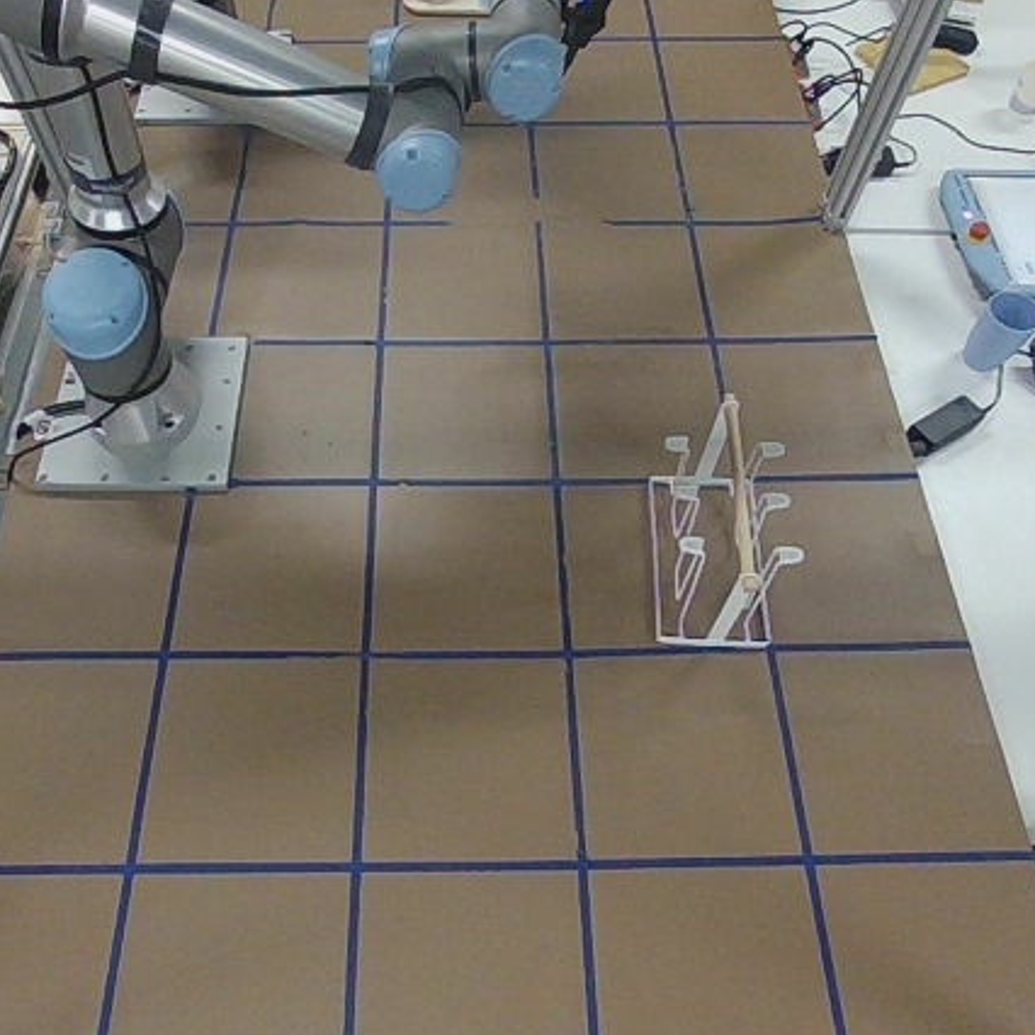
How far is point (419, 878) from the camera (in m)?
0.937
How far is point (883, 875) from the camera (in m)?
0.932
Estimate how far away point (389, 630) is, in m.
1.077
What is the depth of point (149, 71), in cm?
76.1
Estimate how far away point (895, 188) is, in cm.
156.8
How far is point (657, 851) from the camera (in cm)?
95.1
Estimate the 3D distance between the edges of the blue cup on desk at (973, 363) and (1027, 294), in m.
0.122
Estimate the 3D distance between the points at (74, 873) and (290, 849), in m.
0.227
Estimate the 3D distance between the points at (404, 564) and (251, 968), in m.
0.473
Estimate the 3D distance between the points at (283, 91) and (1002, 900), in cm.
105.2
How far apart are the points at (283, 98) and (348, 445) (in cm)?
50.1
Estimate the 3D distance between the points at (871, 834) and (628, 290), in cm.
80.9
